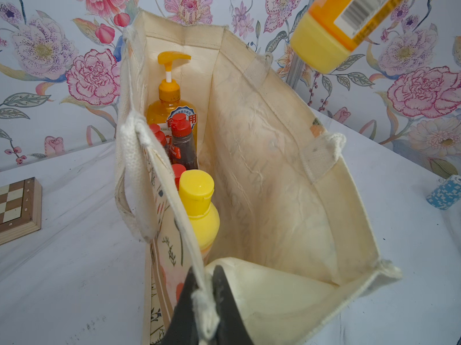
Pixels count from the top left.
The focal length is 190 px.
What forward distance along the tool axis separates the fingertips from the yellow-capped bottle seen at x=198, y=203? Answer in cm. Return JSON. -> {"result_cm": 5.6}
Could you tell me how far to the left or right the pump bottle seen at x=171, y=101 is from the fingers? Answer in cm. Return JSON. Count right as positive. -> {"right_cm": -5.8}
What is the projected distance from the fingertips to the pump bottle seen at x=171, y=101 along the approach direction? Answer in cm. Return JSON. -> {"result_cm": 26.4}
